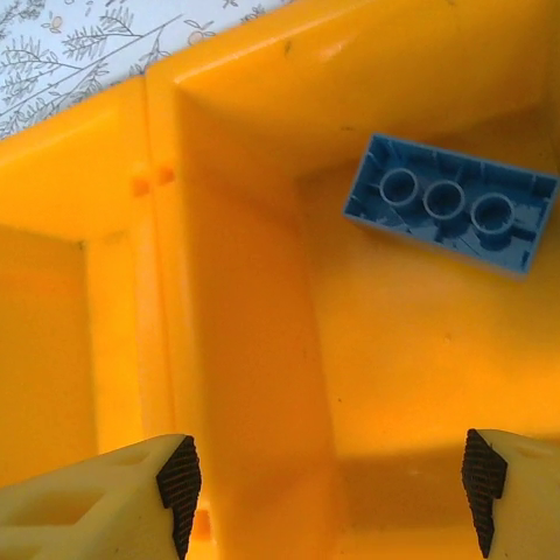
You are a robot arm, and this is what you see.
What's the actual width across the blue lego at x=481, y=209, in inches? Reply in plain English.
The width across the blue lego at x=481, y=209 works out to 1.2 in.
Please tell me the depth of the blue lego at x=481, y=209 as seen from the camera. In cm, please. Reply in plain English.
The range from the camera to the blue lego at x=481, y=209 is 14.5 cm.
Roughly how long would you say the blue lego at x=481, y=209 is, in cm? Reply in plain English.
The longest visible dimension of the blue lego at x=481, y=209 is 6.2 cm.
